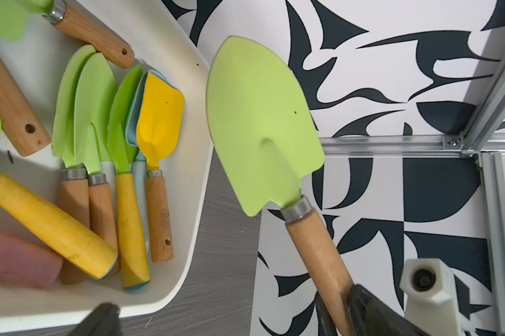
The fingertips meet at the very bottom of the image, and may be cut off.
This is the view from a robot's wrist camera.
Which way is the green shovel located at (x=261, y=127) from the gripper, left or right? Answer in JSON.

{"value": "right"}

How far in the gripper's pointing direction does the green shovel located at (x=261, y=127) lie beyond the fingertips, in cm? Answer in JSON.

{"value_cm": 10.2}

